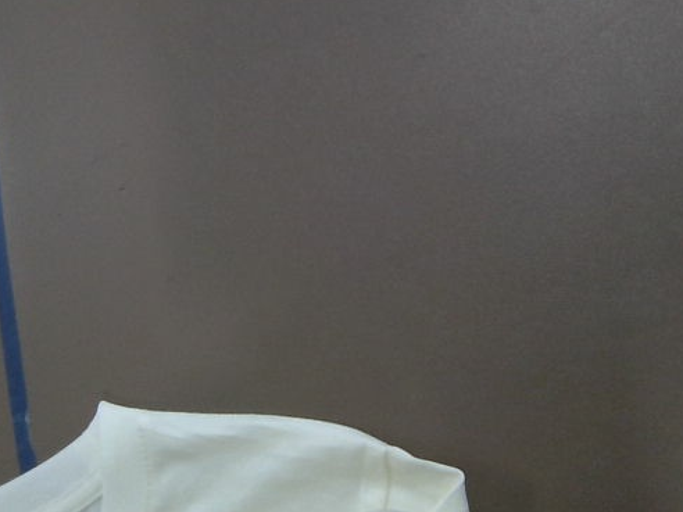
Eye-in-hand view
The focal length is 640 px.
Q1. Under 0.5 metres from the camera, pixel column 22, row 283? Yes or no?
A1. Yes.

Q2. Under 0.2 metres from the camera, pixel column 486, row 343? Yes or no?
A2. No.

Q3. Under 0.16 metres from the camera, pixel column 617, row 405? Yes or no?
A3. No.

